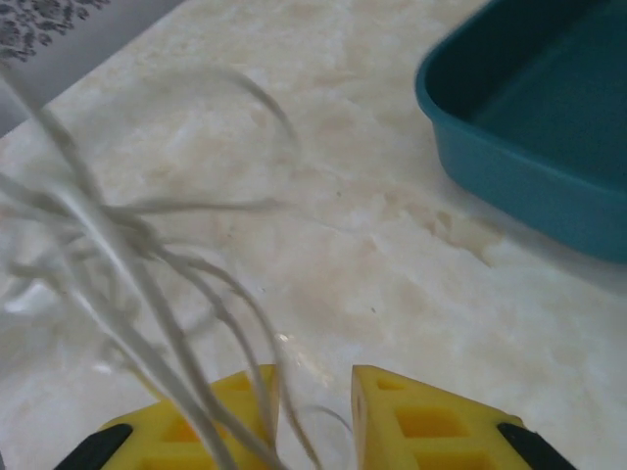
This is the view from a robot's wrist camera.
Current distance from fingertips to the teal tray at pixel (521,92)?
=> 25.9cm, roughly.
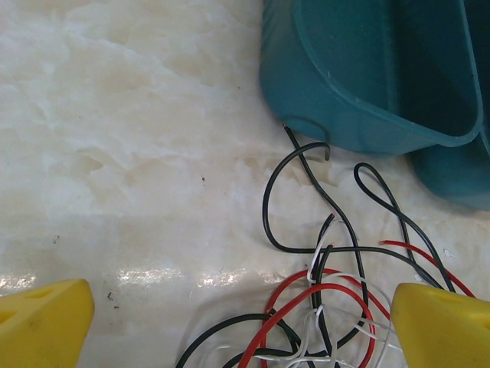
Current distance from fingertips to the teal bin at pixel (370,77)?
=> 25.3cm, roughly.
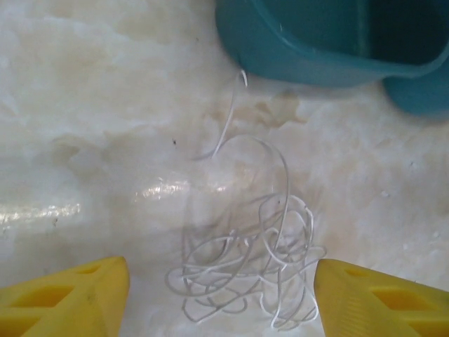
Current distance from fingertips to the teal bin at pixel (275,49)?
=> 11.5cm, roughly.
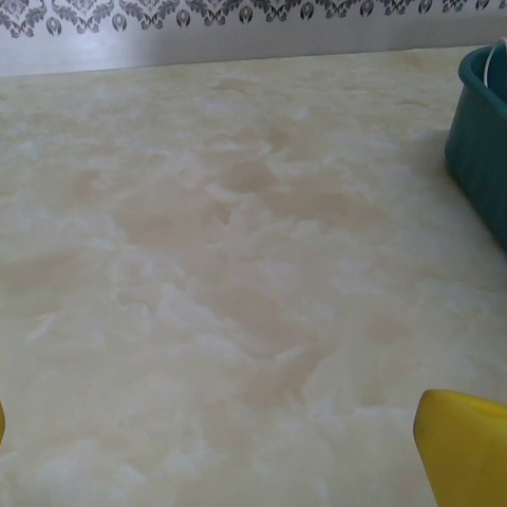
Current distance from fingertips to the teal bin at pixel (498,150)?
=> 21.4cm, roughly.
